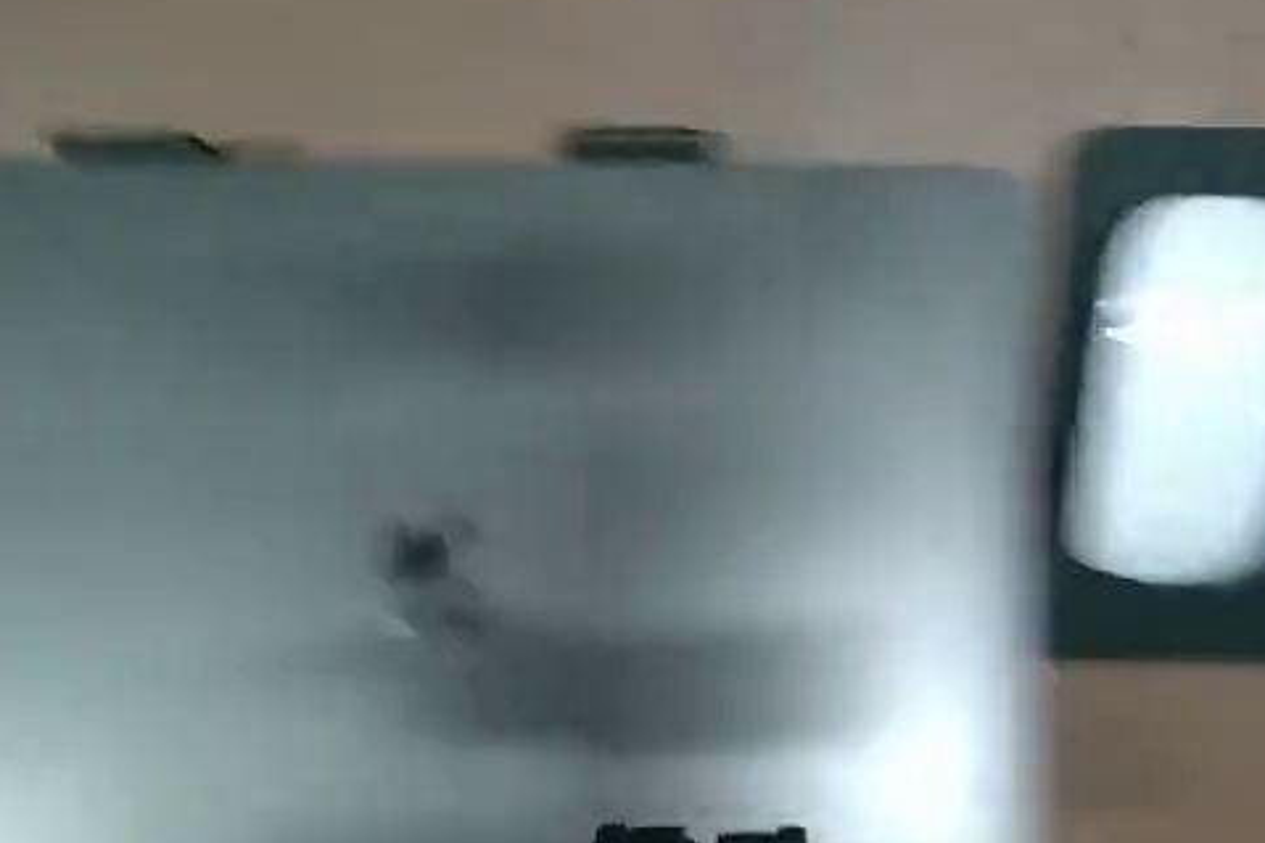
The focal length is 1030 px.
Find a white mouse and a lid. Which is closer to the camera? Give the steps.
White mouse: pixel (1208, 392), depth ≈ 29.5 cm
Lid: pixel (444, 556), depth ≈ 26.3 cm
Compare the depths: 26.3 < 29.5
Answer: lid
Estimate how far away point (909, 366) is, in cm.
26.2
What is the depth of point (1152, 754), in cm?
34.2
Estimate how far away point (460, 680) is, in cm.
26.5
